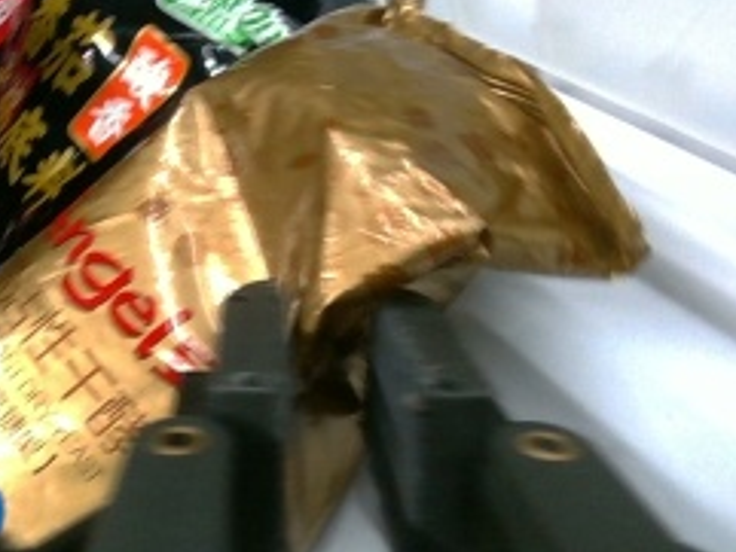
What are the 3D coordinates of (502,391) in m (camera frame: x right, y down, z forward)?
(0.023, 0.020, 0.122)

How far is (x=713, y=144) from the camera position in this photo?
0.435ft

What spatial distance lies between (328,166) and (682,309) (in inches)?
2.81

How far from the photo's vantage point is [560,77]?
0.493 ft

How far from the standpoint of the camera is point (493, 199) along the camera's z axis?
0.084 meters

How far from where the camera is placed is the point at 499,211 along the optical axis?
8.4cm

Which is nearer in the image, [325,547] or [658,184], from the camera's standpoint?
[325,547]

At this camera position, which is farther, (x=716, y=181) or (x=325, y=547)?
(x=716, y=181)

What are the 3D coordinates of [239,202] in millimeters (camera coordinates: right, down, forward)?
(-18, -10, 91)

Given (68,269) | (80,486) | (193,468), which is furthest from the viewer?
(68,269)

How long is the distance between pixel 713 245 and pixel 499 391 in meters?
0.046

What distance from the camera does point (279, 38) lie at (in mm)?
140

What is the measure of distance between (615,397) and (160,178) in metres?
0.084

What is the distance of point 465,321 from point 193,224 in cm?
5.7

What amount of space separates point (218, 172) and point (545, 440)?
0.185 feet

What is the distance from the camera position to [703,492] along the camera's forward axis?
10.7 cm

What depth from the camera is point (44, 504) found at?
0.086 m

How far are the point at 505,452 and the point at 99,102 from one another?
0.409 ft

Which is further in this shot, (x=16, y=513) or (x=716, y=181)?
(x=716, y=181)

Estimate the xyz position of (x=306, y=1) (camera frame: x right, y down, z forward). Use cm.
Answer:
(-1.5, -6.4, 15.5)

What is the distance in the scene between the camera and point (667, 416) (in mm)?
114

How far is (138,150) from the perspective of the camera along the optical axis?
12.3 cm

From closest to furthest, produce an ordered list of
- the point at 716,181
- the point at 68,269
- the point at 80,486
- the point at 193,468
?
the point at 193,468 < the point at 80,486 < the point at 68,269 < the point at 716,181
